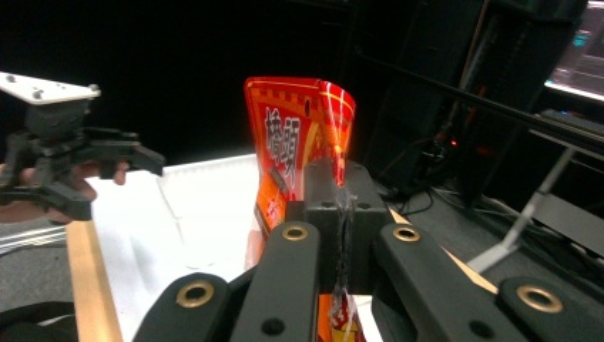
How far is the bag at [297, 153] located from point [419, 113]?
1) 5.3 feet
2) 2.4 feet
1)
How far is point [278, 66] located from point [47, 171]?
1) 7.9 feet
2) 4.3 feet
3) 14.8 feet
2)
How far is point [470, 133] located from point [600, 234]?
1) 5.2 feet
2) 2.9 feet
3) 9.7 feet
2)
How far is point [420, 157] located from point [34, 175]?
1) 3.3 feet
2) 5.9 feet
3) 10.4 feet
2)
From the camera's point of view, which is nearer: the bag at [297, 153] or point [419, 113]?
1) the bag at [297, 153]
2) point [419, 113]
1)
